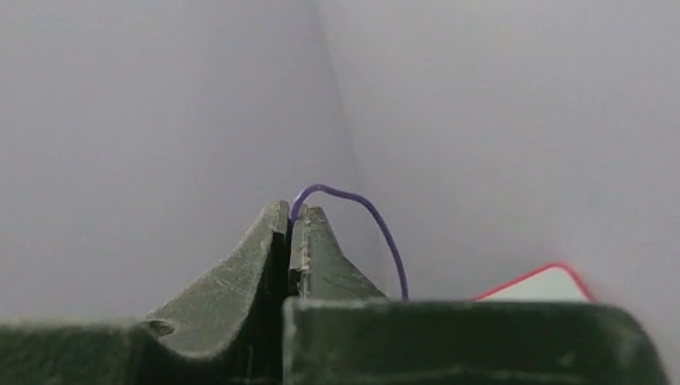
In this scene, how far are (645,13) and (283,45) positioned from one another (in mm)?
558

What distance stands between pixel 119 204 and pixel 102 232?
4.4 centimetres

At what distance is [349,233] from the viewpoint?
1.153 metres

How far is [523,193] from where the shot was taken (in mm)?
883

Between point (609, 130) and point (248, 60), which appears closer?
point (609, 130)

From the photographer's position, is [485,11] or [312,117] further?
[312,117]

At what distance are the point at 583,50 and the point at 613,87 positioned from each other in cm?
5.6

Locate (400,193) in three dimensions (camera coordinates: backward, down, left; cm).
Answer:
(-109.3, -0.1, -10.7)

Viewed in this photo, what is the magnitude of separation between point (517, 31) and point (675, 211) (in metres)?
0.288

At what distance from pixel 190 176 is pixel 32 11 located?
0.317 meters

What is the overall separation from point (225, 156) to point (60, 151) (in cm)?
25.2

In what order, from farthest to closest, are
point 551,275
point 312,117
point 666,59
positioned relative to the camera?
point 312,117 → point 551,275 → point 666,59

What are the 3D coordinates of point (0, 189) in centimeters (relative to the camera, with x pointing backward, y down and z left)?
(-74.7, -0.5, 42.9)

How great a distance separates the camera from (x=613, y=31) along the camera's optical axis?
68.7cm

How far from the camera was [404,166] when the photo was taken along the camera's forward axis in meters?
1.055

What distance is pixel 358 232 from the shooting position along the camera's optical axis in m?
1.167

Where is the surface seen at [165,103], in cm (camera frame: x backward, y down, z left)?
(-88.0, -13.2, 26.0)

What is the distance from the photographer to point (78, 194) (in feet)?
2.667

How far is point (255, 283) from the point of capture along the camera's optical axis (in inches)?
3.75

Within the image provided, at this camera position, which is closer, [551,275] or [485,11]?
[485,11]

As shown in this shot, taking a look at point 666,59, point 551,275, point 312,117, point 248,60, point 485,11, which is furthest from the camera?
point 312,117

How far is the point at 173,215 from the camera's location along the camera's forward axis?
0.910 meters

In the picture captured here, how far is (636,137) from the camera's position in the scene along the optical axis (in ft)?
2.367
